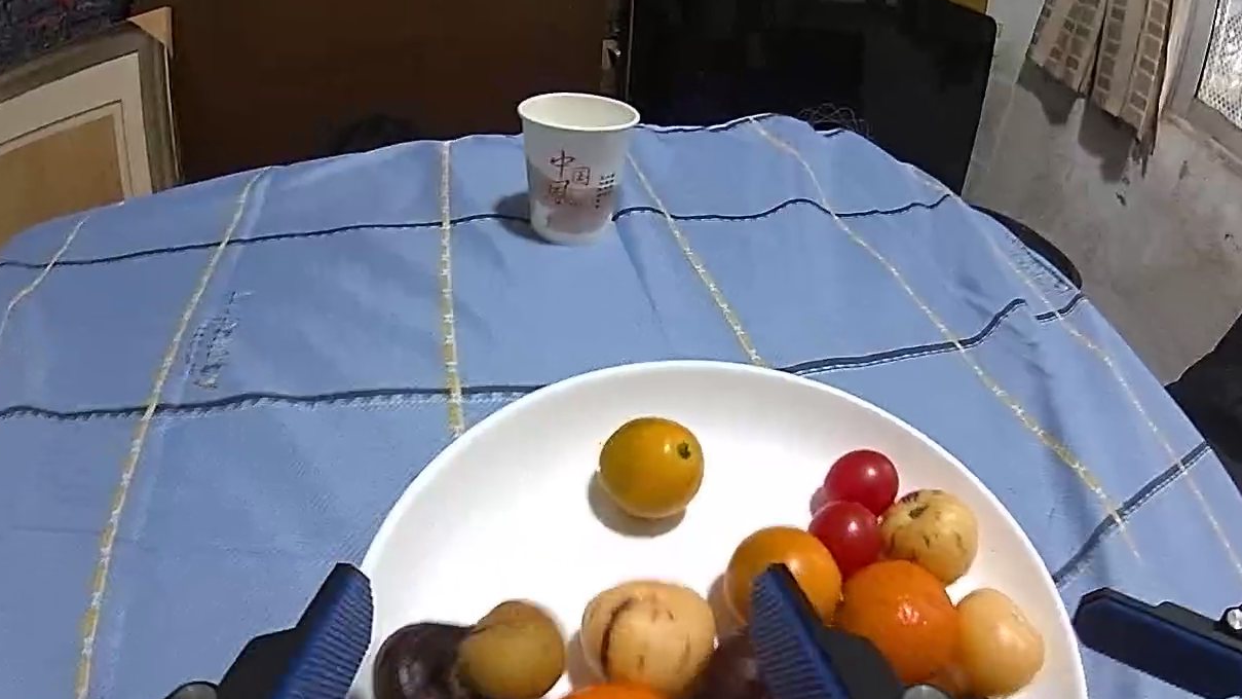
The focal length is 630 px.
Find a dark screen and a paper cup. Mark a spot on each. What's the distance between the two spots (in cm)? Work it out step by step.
Dark screen: at (805, 46), depth ~ 107.9 cm
Paper cup: at (576, 168), depth ~ 35.2 cm
Offset in the image plane ~ 79.6 cm
Depth offset = 107.9 - 35.2 = 72.7 cm
Distance = sqrt(offset in the image plane**2 + depth offset**2) = sqrt(79.6**2 + 72.7**2) = 107.8 cm
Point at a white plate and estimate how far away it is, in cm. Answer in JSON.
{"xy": [487, 478], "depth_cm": 21.9}
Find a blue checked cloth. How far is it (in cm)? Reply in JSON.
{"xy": [158, 375], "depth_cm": 28.7}
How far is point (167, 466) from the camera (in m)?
0.247
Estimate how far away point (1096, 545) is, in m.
0.225
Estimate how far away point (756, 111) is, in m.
1.157
